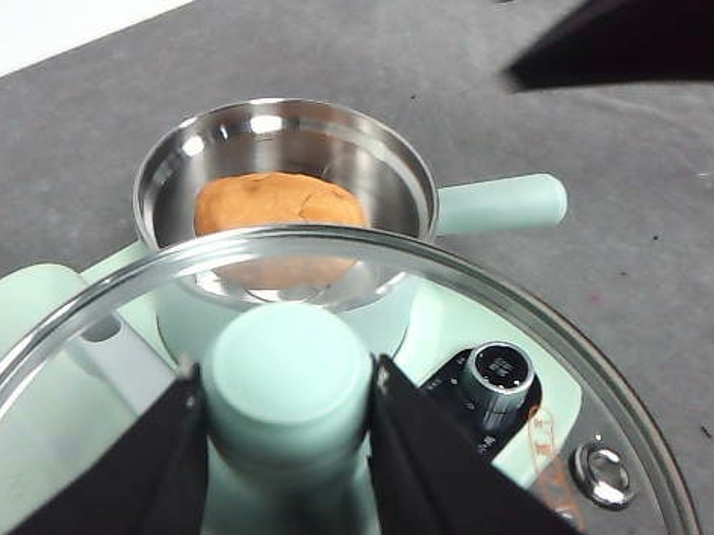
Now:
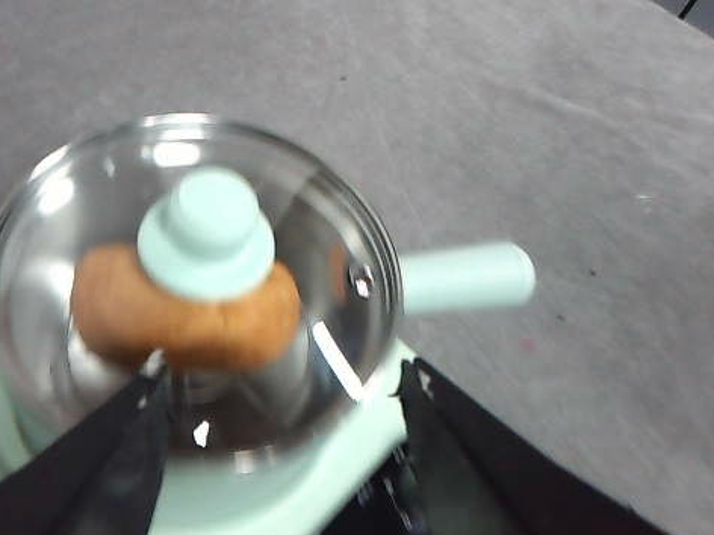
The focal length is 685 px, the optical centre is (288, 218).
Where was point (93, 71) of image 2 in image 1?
[205, 106]
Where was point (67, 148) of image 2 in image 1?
[190, 114]
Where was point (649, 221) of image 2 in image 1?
[711, 194]
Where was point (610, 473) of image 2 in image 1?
[677, 397]
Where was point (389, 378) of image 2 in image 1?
[454, 298]
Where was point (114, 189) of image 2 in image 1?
[225, 147]
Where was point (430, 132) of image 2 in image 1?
[494, 133]
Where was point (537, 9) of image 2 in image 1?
hidden
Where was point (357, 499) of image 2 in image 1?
[429, 382]
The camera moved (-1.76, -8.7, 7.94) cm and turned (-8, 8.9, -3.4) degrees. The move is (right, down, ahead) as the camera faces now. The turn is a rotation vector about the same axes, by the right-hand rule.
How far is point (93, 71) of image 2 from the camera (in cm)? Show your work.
In image 1: (205, 106)
Lens distortion: small
Corrected for the turn = (205, 106) rotated by (8, -8.9, 3.4) degrees = (99, -9)
Disparity in y = -9 − 71 = -80 px
Pixels from centre = -9 − 218 = -227 px
Depth = (focal length × move down − pixels from centre × move ahead) ÷ disparity = (685 × (-8.7) − (-227) × 7.94) ÷ (-80) = (-5959.5 − (-1802.38)) ÷ (-80) = -4157.12 ÷ (-80) = 52.0 cm
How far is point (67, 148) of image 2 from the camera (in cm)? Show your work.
In image 1: (190, 114)
Lens distortion: small
Corrected for the turn = (190, 114) rotated by (8, -8.9, 3.4) degrees = (83, -2)
Disparity in y = -2 − 148 = -150 px
Pixels from centre = -2 − 218 = -220 px
Depth = (focal length × move down − pixels from centre × move ahead) ÷ disparity = (685 × (-8.7) − (-220) × 7.94) ÷ (-150) = (-5959.5 − (-1746.8)) ÷ (-150) = -4212.7 ÷ (-150) = 28.1 cm
